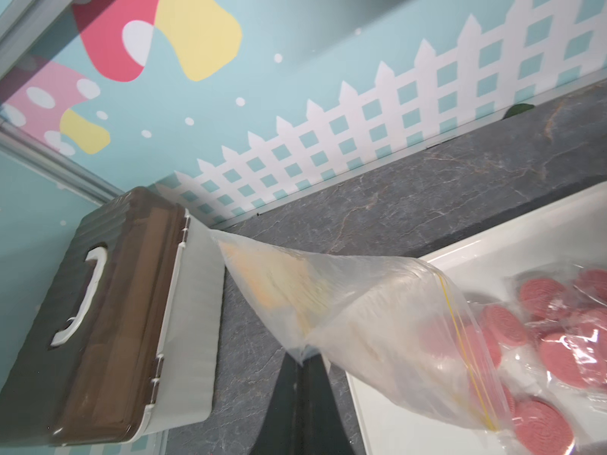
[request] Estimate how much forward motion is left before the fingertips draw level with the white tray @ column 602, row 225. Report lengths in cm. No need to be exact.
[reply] Still 20 cm.
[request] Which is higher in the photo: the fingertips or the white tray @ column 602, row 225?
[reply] In the photo, the white tray @ column 602, row 225 appears higher than the fingertips.
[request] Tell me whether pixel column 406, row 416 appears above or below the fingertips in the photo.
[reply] In the photo, pixel column 406, row 416 is below the fingertips.
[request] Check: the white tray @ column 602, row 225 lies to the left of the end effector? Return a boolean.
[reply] false
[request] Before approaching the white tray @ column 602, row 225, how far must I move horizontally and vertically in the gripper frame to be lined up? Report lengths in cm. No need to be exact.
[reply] The gripper should go 36 cm right and 5 cm down.
